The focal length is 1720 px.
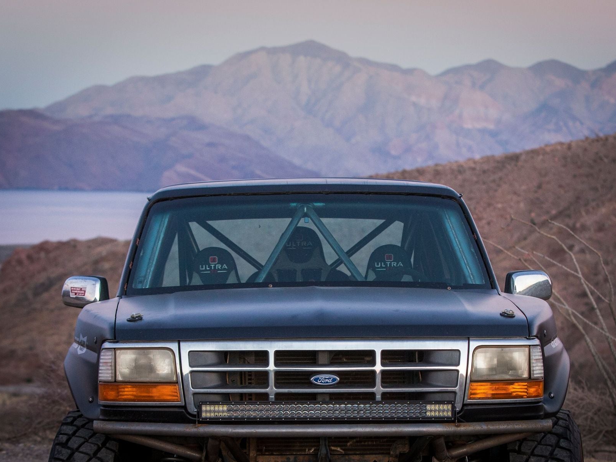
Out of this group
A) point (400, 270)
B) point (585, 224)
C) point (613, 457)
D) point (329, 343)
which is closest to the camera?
point (329, 343)

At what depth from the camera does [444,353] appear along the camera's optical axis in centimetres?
668

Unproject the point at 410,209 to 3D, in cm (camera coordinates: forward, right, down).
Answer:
(921, 55, -12)

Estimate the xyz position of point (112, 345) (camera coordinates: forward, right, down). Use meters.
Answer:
(6.80, -0.77, 0.45)

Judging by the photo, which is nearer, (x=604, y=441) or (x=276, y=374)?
(x=276, y=374)

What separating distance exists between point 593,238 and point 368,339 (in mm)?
63715

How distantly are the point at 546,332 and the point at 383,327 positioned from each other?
881mm

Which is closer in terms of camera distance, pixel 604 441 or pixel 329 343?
pixel 329 343

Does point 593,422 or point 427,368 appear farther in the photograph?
point 593,422

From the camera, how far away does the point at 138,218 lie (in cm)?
923

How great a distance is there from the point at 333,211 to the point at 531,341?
93.8 inches

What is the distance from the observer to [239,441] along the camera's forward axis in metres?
6.96

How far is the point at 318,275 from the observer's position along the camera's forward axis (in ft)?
28.6

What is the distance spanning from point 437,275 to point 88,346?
2.35m

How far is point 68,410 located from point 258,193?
46.2 ft

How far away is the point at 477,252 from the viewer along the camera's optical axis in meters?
8.86

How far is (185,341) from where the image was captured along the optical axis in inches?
262

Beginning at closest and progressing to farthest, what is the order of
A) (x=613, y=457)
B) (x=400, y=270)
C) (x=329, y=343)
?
(x=329, y=343), (x=400, y=270), (x=613, y=457)

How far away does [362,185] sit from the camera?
9.13 metres

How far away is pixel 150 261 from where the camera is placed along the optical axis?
346 inches

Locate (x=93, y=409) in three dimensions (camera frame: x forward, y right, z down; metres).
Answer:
(6.97, -0.87, 0.72)

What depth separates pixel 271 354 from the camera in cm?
654

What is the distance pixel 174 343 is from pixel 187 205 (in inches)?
99.5
